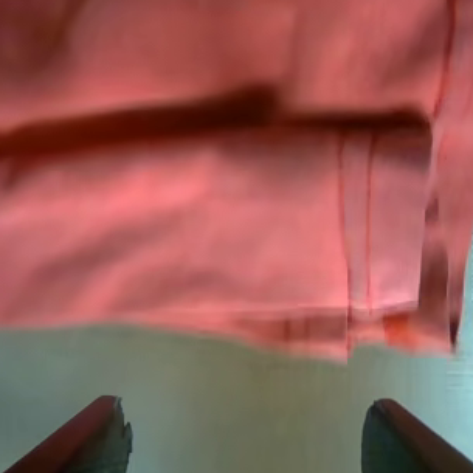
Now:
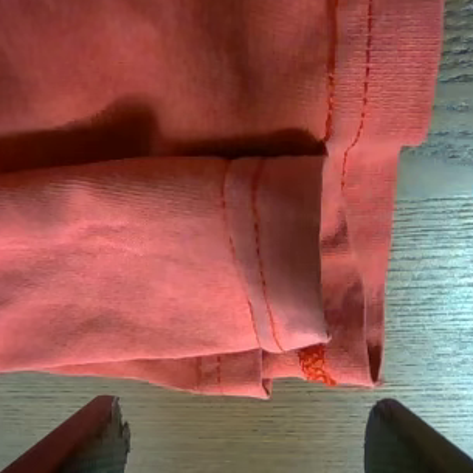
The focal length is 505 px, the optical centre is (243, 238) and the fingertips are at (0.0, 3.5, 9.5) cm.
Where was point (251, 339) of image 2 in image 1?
[343, 300]
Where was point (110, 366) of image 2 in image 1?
[209, 320]
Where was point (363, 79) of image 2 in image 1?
out of view
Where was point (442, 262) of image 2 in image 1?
out of view
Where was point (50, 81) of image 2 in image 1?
[194, 58]
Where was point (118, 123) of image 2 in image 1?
[246, 96]
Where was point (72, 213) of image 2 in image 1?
[195, 178]
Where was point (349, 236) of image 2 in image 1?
[441, 207]
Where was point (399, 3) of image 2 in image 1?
out of view
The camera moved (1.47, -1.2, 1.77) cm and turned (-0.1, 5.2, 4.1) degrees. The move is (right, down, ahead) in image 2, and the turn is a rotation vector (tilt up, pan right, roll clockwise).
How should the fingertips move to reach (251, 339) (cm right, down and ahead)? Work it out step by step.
Match in image 1: (343, 300)
Lens distortion: small
With the camera's turn undone = (343, 300) rotated by (0.1, -5.2, -4.1) degrees = (300, 293)
Shift in x = 300 - 251 = 49 px
Pixels from centre = 300 - 243 = 57 px
Depth = (focal length * move right - pixels from centre * move ahead) / shift = (505 * 1.47 - 57 * 1.77) / 49 = (742.35 - 100.89) / 49 = 641.46 / 49 = 13.1 cm
Right of the camera = (x - centre x) * depth / focal length = (251 - 243) * 13.1 / 505 = 0.2 cm
Down from the camera = (y - centre y) * depth / focal length = (339 - 238) * 13.1 / 505 = 2.6 cm
Offset = (right, down, depth) - fingertips = (0.2, 2.6, 13.1) - (0.0, 3.5, 9.5) = (0.2, -0.9, 3.6) cm
Between the fingers? no
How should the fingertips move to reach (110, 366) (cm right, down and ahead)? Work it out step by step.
Match in image 1: (209, 320)
Lens distortion: small
With the camera's turn undone = (209, 320) rotated by (0.1, -5.2, -4.1) degrees = (169, 324)
Shift in x = 169 - 110 = 59 px
Pixels from centre = 169 - 243 = -74 px
Depth = (focal length * move right - pixels from centre * move ahead) / shift = (505 * 1.47 - (-74) * 1.77) / 59 = (742.35 - (-130.98)) / 59 = 873.33 / 59 = 14.8 cm
Right of the camera = (x - centre x) * depth / focal length = (110 - 243) * 14.8 / 505 = -3.9 cm
Down from the camera = (y - centre y) * depth / focal length = (366 - 238) * 14.8 / 505 = 3.8 cm
Offset = (right, down, depth) - fingertips = (-3.9, 3.8, 14.8) - (0.0, 3.5, 9.5) = (-3.9, 0.3, 5.3) cm
Between the fingers? no
